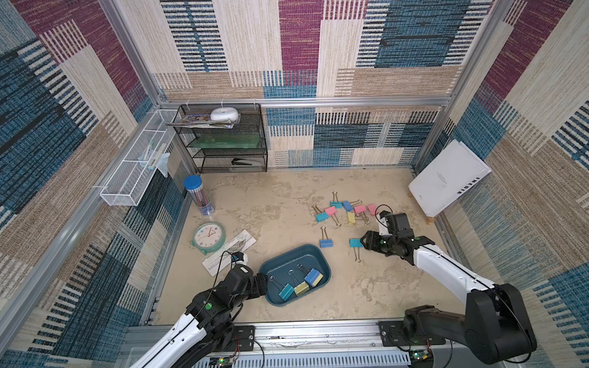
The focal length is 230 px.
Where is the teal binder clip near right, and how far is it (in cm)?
(289, 288), 82.7 cm
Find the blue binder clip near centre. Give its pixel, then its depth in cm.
(314, 277), 82.8 cm
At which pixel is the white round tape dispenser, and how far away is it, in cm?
(221, 113), 91.2 cm
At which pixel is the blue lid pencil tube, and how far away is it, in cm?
(193, 184), 91.4 cm
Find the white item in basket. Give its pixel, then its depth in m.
(162, 164), 0.791 m
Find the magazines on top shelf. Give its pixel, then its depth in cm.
(218, 118), 88.4 cm
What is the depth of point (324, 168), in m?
1.263
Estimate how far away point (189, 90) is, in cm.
92.3
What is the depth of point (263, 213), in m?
1.058
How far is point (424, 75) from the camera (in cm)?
90.0
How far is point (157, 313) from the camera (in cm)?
80.5
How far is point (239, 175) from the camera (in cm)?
120.5
